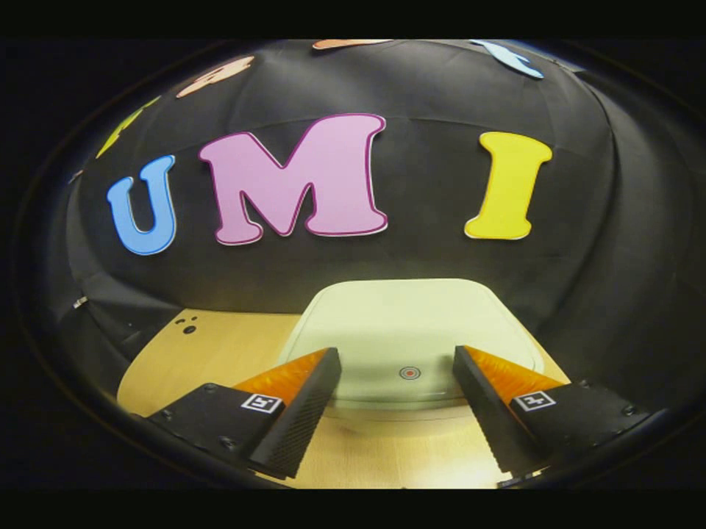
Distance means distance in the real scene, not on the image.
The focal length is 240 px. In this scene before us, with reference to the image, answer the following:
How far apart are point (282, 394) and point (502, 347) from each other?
172mm

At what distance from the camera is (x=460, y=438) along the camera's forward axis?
23.6 cm

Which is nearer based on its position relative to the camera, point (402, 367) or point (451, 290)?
point (402, 367)

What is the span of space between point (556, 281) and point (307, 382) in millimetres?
748

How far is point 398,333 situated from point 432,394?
7.3 cm

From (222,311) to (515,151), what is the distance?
3.364 ft

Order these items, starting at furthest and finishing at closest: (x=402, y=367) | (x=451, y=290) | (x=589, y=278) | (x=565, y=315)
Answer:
1. (x=565, y=315)
2. (x=589, y=278)
3. (x=451, y=290)
4. (x=402, y=367)

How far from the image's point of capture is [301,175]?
1.268 ft

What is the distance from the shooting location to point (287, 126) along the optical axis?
1.099 feet

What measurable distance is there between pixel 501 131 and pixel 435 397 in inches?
19.02

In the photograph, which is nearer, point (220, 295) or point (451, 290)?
point (451, 290)

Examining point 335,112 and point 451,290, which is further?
point 335,112

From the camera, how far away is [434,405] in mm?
122

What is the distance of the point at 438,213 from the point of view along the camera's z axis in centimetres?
42.0

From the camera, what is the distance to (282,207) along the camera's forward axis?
1.391ft

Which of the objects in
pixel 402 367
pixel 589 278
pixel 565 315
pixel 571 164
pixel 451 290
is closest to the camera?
pixel 402 367

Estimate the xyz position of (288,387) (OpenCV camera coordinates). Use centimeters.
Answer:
(-3.6, 7.1, 10.1)

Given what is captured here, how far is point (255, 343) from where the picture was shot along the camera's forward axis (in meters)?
0.579

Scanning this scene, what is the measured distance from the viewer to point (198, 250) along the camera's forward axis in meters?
0.494

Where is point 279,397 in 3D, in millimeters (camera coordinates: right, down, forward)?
(-39, 70, 89)

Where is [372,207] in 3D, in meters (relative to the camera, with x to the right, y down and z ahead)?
(0.034, -0.121, 0.420)

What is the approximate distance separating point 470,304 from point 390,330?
0.102m

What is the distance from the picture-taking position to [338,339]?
0.646 feet
